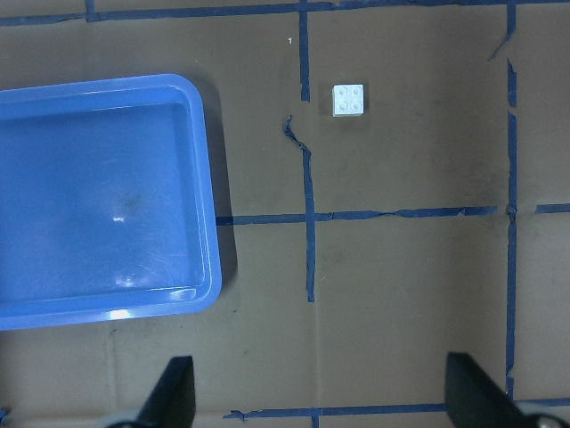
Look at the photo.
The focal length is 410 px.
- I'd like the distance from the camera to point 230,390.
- Roughly 0.50 m from the viewpoint.
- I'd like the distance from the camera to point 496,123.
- Roughly 0.48 m from the viewpoint.
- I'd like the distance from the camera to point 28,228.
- Roughly 0.49 m from the viewpoint.
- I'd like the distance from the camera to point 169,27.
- Roughly 0.47 m from the viewpoint.
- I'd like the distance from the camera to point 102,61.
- Roughly 0.47 m from the viewpoint.
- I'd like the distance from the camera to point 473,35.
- Roughly 0.47 m from the viewpoint.
